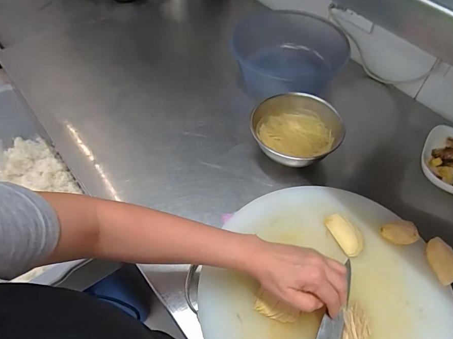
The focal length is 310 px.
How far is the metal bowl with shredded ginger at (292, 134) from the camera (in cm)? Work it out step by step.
Endpoints: (251, 129), (345, 129)
Physical span ≈ 18.2 cm
Apparent span = 345 − 251 = 94 px
Distance = focal length × physical span ÷ apparent span = 310 × 18.2 ÷ 94 = 60.0 cm
